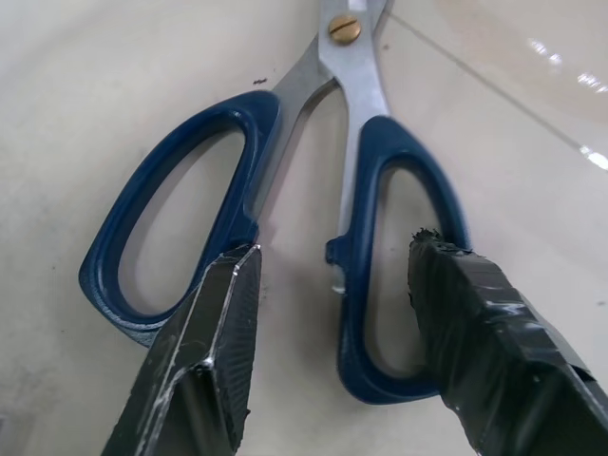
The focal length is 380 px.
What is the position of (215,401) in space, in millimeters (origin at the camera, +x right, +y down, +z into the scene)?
(-14, 29, 62)

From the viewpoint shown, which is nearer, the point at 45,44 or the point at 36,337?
the point at 36,337

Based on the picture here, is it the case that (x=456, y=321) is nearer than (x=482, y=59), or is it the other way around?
(x=456, y=321)

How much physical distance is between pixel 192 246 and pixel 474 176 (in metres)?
0.08

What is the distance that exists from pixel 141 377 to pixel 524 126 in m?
0.12

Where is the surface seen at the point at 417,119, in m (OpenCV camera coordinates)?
(0.037, -0.033, 0.116)

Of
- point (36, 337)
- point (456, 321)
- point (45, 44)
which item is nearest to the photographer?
point (456, 321)

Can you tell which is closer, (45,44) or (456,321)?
(456,321)

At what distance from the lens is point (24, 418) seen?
9.7 cm

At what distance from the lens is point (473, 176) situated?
0.11 m

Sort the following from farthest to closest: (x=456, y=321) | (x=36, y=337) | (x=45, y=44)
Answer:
(x=45, y=44)
(x=36, y=337)
(x=456, y=321)

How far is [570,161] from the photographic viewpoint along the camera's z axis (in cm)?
11.4

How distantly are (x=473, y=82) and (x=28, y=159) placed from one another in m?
0.15

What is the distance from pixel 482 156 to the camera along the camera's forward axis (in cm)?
11.2

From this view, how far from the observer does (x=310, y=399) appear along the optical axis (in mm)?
92

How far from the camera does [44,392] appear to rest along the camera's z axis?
98mm

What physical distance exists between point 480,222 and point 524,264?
16 mm

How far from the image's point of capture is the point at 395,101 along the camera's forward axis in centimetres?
11.8

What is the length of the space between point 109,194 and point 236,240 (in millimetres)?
44

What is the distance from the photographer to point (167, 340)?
0.06 metres

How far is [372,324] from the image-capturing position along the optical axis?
0.10 m

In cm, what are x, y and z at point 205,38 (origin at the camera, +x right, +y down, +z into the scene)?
(-3.2, -6.5, 12.9)

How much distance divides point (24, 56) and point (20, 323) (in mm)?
94
